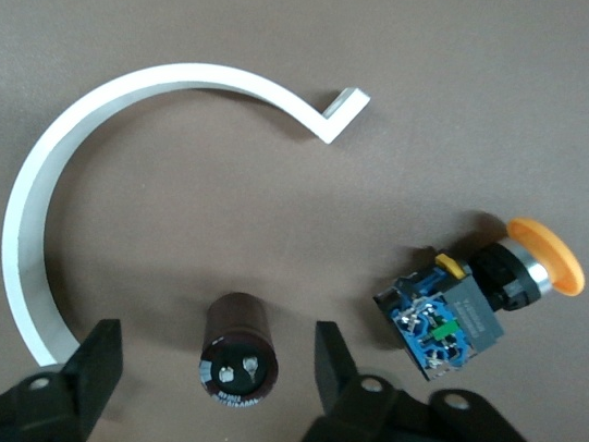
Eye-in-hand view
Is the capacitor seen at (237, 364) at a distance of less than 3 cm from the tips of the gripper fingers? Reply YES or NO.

YES

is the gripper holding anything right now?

No, the fingers are open and nothing is gripped between them.

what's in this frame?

A curved white hook-shaped piece, a dark cylindrical capacitor and a push-button switch with an orange cap lie on a grey-brown surface, with black gripper fingers at the bottom edge.

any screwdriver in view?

No, there's no screwdriver in view.

